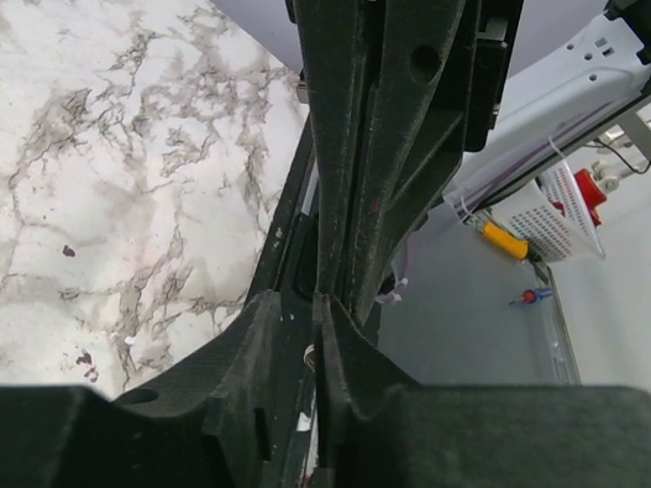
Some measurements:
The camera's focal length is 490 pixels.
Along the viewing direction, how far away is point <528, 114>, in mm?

about 415 mm

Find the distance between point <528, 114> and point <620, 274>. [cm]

about 242.8 cm

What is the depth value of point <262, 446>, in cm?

about 10.1 cm

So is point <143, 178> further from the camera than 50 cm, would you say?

no

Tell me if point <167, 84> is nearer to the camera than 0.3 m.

no

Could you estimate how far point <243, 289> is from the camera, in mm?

about 430 mm

